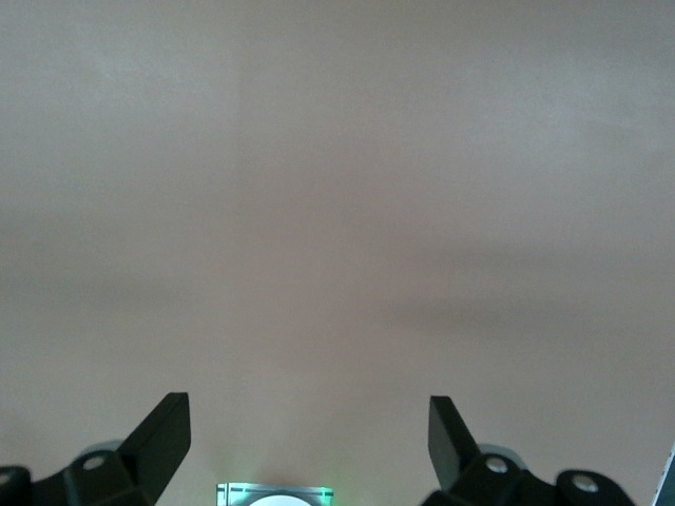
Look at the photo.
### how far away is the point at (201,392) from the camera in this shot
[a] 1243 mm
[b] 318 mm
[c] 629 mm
c

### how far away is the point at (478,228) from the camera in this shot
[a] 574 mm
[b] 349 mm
a

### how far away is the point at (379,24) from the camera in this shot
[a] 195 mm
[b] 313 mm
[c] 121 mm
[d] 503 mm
d

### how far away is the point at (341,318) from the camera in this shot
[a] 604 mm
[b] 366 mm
a

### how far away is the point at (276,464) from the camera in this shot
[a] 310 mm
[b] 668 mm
b

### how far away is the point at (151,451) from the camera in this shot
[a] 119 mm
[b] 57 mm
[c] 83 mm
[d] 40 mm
a

